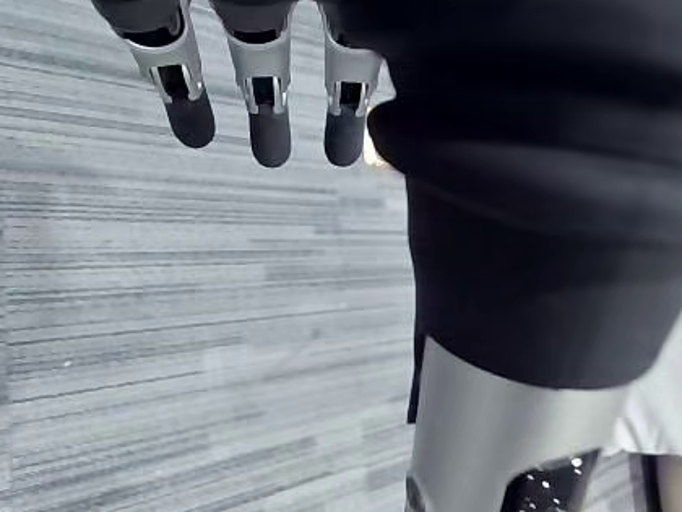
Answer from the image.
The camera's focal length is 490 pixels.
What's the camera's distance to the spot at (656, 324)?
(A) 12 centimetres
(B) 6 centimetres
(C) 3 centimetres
B
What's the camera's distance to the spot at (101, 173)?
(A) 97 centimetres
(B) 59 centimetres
B
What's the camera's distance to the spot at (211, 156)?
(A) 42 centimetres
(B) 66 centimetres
B
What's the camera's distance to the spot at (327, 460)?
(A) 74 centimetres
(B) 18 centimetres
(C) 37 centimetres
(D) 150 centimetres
A
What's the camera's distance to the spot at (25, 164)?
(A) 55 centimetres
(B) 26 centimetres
A
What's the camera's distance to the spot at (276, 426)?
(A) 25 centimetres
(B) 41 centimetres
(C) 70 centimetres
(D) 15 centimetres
C
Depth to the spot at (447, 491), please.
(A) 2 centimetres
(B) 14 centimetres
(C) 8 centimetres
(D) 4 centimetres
C
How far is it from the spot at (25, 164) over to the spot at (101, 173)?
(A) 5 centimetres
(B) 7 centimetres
B
